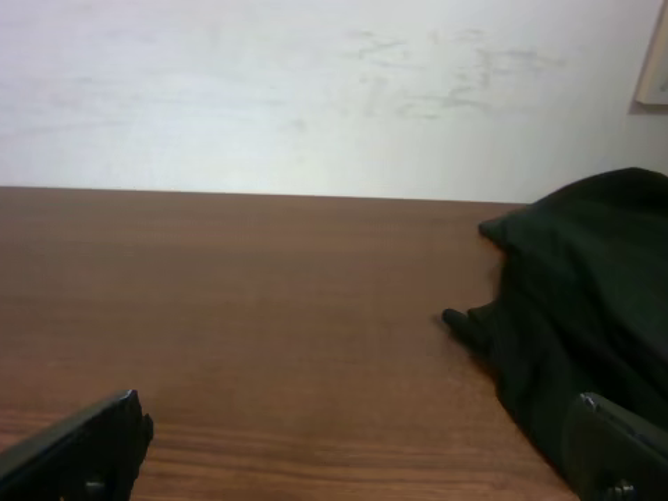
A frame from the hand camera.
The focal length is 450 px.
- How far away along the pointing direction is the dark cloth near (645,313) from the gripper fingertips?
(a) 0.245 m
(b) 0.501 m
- a
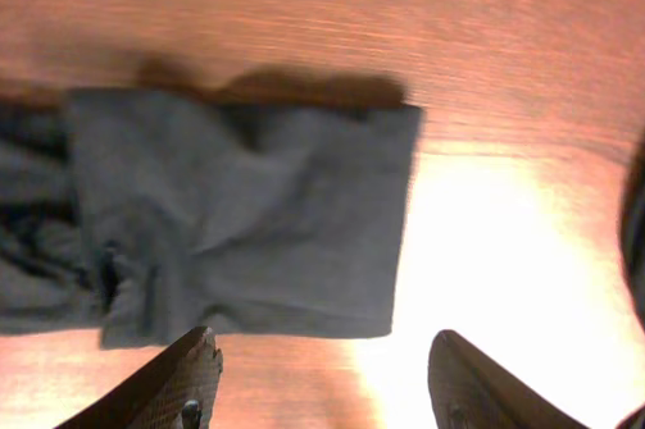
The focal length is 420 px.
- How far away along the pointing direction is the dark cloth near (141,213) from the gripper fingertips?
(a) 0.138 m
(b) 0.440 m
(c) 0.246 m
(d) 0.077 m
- a
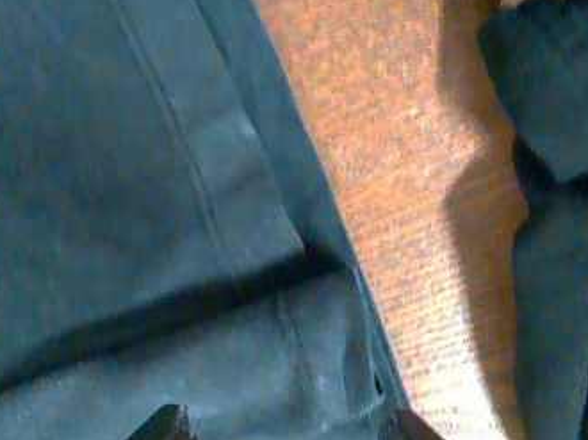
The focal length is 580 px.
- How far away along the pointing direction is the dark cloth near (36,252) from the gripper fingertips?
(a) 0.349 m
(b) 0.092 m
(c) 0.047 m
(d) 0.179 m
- b
